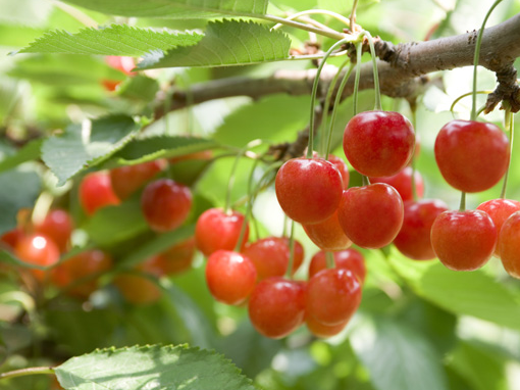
The unripe cherry at (378, 143) measures 2.2 cm across.
The width of the cherry at (471, 154) is 2.1 cm.
As the crow flies, the unripe cherry at (378, 143) to the cherry at (471, 154) is 2.9 cm.
